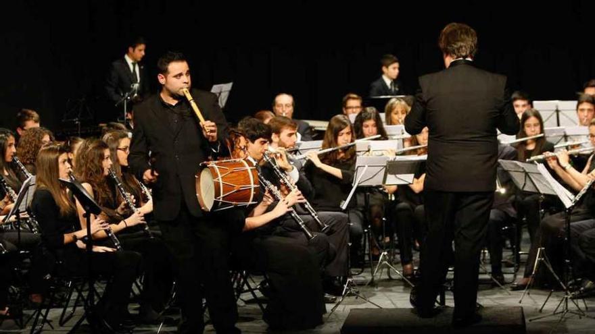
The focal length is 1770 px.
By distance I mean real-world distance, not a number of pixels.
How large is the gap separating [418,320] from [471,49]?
1560mm

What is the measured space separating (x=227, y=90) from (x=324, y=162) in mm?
4925

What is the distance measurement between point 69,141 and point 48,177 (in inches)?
172

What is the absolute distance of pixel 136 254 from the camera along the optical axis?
11031 mm

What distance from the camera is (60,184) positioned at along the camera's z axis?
11055mm

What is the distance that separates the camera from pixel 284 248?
36.0 feet

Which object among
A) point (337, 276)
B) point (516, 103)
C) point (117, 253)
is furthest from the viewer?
point (516, 103)

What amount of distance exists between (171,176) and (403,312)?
5.38 feet

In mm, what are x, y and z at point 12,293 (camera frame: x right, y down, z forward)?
(-2067, 922, 12812)

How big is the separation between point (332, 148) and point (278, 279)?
11.4ft

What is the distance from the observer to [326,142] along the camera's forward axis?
14.6 meters

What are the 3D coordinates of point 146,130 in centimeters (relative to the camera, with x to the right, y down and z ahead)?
(-81, -20, 949)

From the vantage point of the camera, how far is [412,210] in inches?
573

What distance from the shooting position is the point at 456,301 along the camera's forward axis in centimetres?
937

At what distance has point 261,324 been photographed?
1134cm

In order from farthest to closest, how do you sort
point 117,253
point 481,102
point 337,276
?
point 337,276
point 117,253
point 481,102

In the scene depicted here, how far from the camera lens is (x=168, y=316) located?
1163 cm

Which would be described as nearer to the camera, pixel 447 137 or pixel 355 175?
pixel 447 137

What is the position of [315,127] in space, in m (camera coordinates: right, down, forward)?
(0.20, -0.45, 20.02)

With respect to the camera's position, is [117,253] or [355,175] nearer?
[117,253]

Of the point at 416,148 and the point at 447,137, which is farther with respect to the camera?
the point at 416,148

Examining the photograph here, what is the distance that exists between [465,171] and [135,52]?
12292mm

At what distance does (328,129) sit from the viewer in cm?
1463
